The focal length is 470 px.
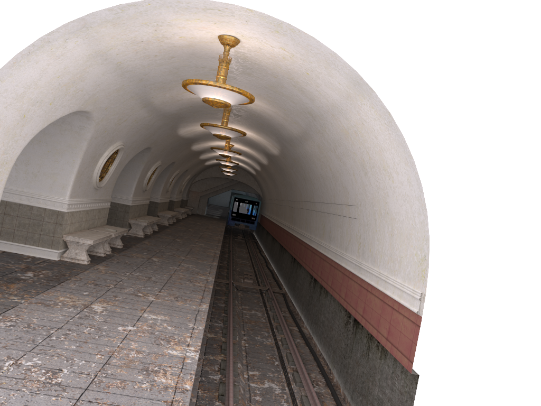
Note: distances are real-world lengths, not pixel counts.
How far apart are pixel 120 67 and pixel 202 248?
30.8 ft

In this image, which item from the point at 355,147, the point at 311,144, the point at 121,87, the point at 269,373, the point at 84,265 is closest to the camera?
the point at 355,147

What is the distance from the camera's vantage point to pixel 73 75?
637 cm

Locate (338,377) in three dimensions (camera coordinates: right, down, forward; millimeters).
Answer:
(1236, 3179, 8531)

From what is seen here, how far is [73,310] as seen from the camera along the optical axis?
20.7 feet

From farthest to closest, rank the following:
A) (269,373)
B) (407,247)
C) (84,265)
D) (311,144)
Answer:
(311,144), (84,265), (269,373), (407,247)

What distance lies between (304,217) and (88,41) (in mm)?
9897

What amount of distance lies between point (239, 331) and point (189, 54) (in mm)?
6257

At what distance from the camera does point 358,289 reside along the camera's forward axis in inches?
316

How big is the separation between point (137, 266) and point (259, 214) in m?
27.1

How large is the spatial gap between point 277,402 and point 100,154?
629 centimetres

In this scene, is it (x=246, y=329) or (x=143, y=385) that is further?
(x=246, y=329)

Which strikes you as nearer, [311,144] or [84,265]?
[84,265]

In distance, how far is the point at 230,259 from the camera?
20957mm

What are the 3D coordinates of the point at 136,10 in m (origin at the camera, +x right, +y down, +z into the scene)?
(-1.53, -2.19, 5.35)

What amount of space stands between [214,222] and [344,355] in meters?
22.4

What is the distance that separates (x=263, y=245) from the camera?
1154 inches

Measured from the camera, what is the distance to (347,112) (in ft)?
21.7

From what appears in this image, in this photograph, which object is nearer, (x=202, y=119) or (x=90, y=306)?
(x=90, y=306)

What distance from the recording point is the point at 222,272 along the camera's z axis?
58.5 ft

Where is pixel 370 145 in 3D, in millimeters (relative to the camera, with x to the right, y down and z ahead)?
(1409, -818, 6627)

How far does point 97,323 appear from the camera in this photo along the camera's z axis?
5971 millimetres

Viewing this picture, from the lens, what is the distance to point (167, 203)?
78.8 ft
